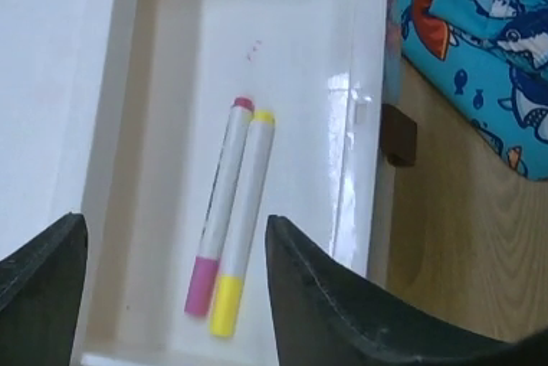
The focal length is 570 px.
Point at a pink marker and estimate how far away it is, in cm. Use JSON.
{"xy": [242, 110], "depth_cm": 31.7}
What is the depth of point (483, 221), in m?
0.40
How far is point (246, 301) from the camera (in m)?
0.30
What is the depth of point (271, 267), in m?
0.14
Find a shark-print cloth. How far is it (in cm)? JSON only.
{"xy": [538, 49], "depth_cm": 38.3}
